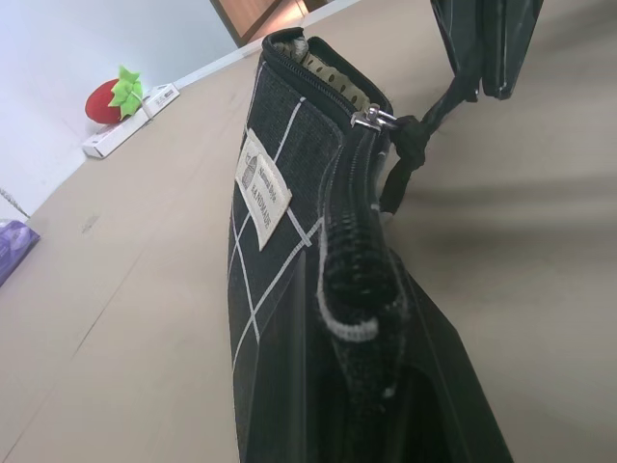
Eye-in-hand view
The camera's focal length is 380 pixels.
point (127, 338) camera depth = 23.2 cm.
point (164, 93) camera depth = 68.1 cm.
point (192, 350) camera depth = 19.3 cm.
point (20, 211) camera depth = 59.0 cm.
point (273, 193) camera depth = 13.1 cm.
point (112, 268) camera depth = 31.0 cm.
